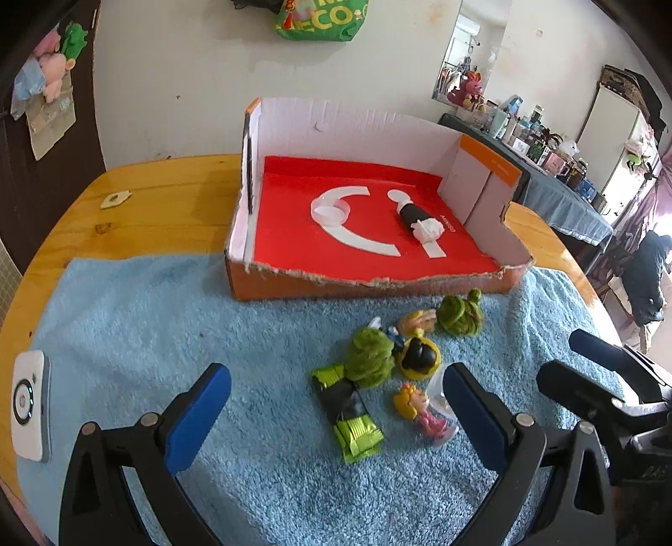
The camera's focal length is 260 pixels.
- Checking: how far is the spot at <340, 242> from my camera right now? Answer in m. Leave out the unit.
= 0.232
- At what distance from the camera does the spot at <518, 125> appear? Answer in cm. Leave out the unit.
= 83.6
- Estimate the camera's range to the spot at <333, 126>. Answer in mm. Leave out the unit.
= 261
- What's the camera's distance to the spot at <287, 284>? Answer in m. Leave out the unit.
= 0.158
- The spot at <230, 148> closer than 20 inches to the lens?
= no
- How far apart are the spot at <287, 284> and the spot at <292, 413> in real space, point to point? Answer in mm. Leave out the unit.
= 79
